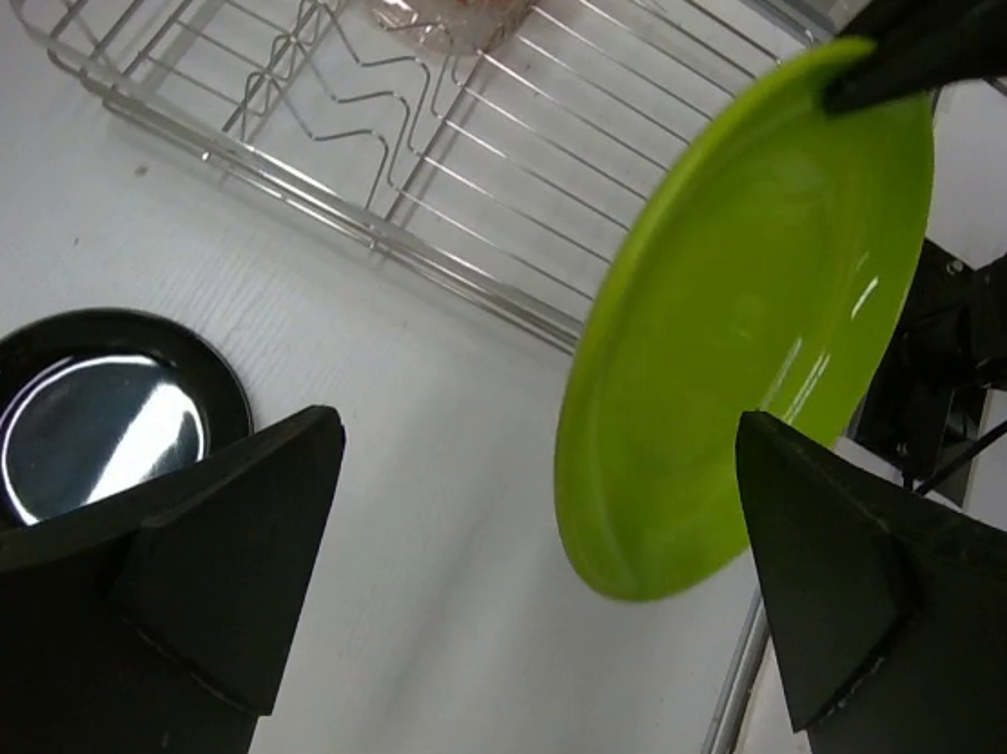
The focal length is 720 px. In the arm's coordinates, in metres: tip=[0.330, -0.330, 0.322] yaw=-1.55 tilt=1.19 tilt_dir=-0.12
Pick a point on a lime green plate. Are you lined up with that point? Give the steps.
Lime green plate: at (752, 292)
Spot straight below the gripper: (387, 504)
Offset right in the picture ≈ 0.071 m
Offset up in the picture ≈ 0.047 m
Picture right, in the arm's axes = (cos(yaw), sin(yaw)) = (cos(-1.55), sin(-1.55)) = (0.021, -1.000)
Picture up, in the arm's axes = (-sin(yaw), cos(yaw)) = (1.000, 0.021)
Move = offset right × picture right + offset up × picture up = 0.071 × (0.021, -1.000) + 0.047 × (1.000, 0.021) = (0.048, -0.070) m
Target = tip + move = (0.330, -0.330) + (0.048, -0.070) = (0.378, -0.400) m
Distance to move = √(0.048² + (-0.070)²) = 0.085 m
Lined up (within 0.02 m)? 0.085 ≥ 0.02, so no
